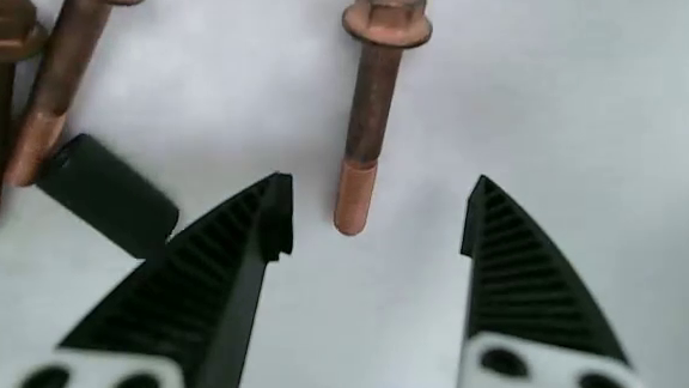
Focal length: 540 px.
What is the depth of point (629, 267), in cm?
18.1
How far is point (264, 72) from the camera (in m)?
0.142
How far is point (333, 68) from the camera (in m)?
0.142
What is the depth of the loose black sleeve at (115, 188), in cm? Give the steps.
Actual span ≈ 1.9 cm
Opposite edges: (88, 224), (131, 168)
Span in the image = √((131 - 88)² + (224 - 168)²) = 71 px
Depth = focal length · actual span / span in the image = 540 · 1.9 / 71 = 14.5 cm
